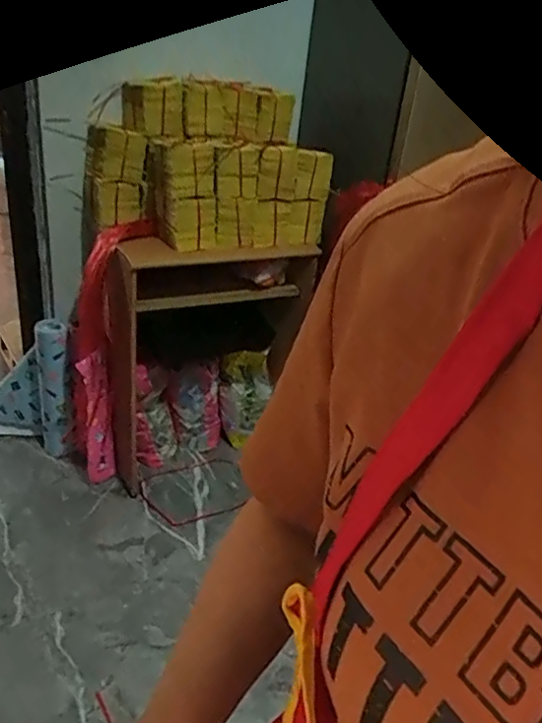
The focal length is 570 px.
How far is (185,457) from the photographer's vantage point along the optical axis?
217.2 cm

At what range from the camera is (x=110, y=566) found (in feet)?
5.456

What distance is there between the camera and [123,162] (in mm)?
1745

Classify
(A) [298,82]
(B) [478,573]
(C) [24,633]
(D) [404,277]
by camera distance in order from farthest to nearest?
(A) [298,82], (C) [24,633], (D) [404,277], (B) [478,573]

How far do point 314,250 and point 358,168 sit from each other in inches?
11.92

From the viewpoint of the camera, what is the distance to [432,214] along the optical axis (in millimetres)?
227

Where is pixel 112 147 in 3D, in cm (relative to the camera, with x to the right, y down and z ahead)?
(-49.1, -66.5, 176.7)

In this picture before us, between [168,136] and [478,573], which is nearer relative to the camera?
[478,573]

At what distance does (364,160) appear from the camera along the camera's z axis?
187.8 cm

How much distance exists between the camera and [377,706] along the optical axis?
0.564 feet

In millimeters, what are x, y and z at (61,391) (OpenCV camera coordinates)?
(-729, 105, 1981)

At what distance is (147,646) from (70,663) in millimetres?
187

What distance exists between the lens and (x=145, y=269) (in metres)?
1.554

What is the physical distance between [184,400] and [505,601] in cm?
196.4

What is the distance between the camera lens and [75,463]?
2.037 metres

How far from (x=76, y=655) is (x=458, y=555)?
148.5cm

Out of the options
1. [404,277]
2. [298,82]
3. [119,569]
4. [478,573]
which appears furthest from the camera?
[298,82]

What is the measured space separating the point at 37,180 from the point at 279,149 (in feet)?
2.921

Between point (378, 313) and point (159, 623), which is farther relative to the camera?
point (159, 623)

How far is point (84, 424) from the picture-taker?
75.58 inches

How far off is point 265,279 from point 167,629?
105.8 centimetres

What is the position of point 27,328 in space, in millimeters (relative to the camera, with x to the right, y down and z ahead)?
(-986, -133, 2302)

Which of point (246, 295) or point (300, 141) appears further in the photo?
point (300, 141)
